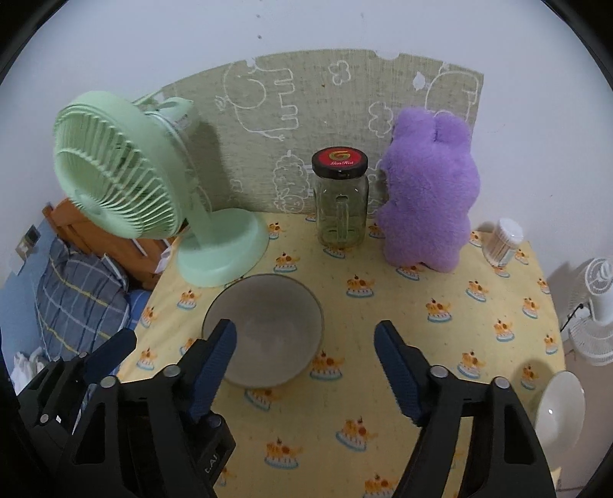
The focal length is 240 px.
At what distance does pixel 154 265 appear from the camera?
678 mm

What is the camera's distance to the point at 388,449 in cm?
18.1

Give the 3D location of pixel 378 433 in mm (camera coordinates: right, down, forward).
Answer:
(79, 183, 196)

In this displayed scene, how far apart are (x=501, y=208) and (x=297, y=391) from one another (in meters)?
0.451

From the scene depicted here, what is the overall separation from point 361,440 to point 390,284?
207mm

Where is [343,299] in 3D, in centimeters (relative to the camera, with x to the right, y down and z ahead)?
(5.1, 4.8, 30.7)

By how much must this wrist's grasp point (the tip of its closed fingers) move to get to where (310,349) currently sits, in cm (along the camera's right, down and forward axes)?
(0.4, 4.3, 7.9)

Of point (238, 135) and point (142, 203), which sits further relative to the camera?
point (238, 135)

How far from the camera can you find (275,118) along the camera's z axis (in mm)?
300

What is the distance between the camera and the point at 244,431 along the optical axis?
0.210m

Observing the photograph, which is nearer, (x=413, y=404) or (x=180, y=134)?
(x=413, y=404)

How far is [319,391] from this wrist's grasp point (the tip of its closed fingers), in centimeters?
15.2

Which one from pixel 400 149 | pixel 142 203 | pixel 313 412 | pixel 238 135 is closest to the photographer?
pixel 142 203

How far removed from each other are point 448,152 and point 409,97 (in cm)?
9.2

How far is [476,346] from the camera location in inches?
9.20

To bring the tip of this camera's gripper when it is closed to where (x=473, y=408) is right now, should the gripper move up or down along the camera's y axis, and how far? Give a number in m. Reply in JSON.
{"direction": "down", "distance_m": 0.017}

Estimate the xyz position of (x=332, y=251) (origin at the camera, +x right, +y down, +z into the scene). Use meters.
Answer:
(0.043, -0.018, 0.361)

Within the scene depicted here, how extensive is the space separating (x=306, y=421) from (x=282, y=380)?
7.9 centimetres

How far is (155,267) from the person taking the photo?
68.4 centimetres

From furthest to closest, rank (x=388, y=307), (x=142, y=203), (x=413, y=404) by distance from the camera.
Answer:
(x=388, y=307)
(x=142, y=203)
(x=413, y=404)

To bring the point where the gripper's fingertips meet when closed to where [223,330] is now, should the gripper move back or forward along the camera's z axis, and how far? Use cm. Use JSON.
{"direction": "back", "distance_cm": 2.5}

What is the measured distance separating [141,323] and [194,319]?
0.349 feet

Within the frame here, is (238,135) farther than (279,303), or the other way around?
(238,135)

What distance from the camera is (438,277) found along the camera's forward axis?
1.011 ft

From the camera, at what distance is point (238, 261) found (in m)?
0.350

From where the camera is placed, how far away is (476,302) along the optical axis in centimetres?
27.2

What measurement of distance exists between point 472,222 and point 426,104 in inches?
9.42
